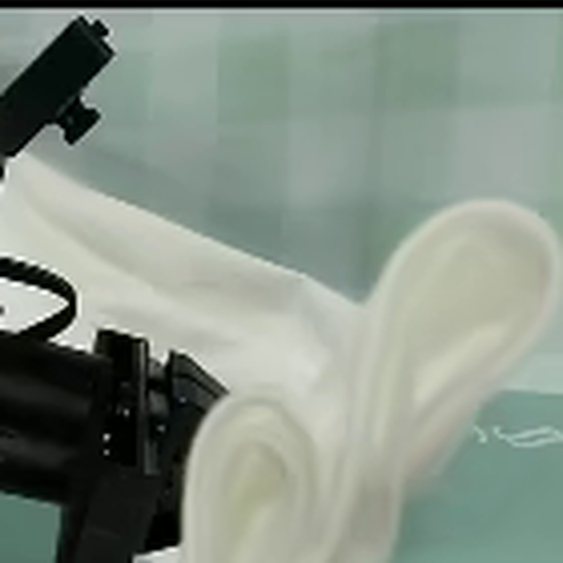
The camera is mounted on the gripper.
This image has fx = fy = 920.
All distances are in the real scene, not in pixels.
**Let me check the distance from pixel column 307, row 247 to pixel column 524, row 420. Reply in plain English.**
I'd say 127 mm.

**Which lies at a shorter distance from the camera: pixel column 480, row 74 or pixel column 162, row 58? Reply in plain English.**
Pixel column 480, row 74, I think.

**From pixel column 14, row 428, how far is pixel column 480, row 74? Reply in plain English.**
Approximately 246 mm.

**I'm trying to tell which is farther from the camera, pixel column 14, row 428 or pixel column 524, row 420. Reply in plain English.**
Pixel column 524, row 420 is more distant.

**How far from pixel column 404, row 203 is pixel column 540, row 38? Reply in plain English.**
Just about 85 mm.

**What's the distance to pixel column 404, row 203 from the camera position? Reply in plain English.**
Depth: 424 mm.

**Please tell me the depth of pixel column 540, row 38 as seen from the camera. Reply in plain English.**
The depth is 407 mm.

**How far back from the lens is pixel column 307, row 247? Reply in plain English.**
Somewhere near 442 mm.

